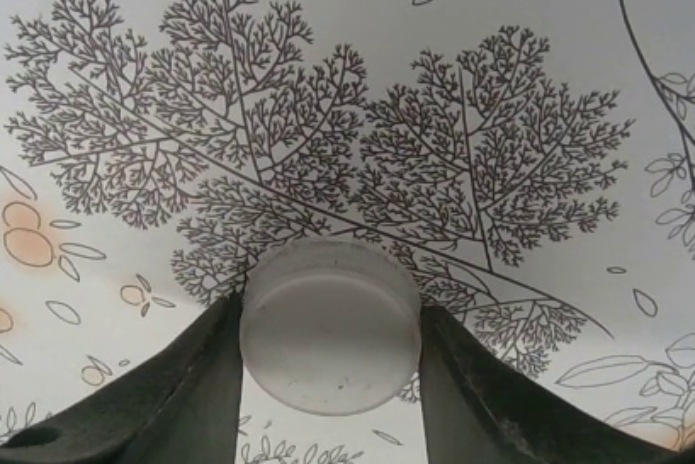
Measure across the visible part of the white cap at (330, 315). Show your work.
Actual span ≈ 3.9 cm
Endpoints: (330, 238), (330, 415)
Span in the image = 415 - 238 = 177 px
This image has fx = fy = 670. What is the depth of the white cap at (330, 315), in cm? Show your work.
Depth = focal length × actual span / span in the image = 670 × 3.9 / 177 = 14.8 cm
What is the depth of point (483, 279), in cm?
14.4
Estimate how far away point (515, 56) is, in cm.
12.0
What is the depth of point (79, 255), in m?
0.15
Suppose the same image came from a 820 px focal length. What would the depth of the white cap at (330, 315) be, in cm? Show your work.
Depth = focal length × actual span / span in the image = 820 × 3.9 / 177 = 18.1 cm
